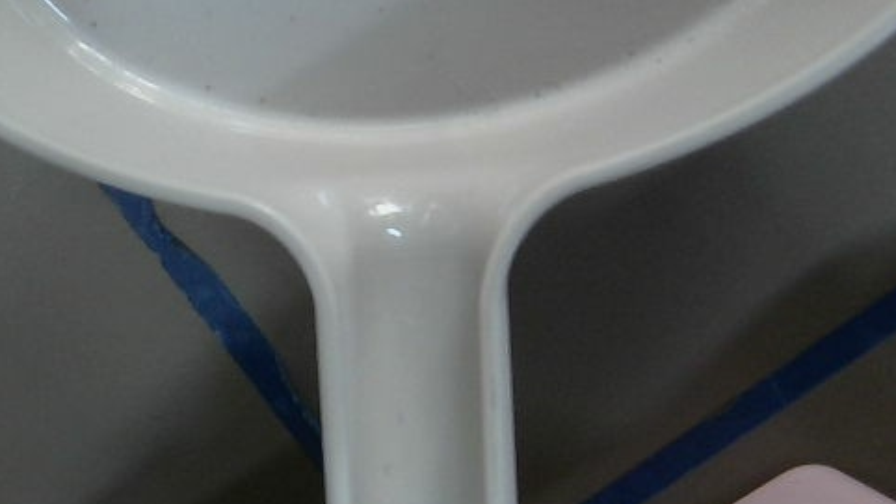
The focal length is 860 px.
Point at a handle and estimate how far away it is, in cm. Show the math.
Pixel: (409, 292)
Opposite edges: (326, 473), (512, 465)
Size in pixels = sqrt((512 - 326)**2 + (473 - 465)**2) = 186 px
True size ~ 3.0 cm
Distance from the camera = focal length * true size / size in pixels = 860 * 3.0 / 186 = 13.9 cm
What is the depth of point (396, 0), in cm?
18.1
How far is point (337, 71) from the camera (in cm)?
18.3
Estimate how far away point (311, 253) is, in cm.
14.2
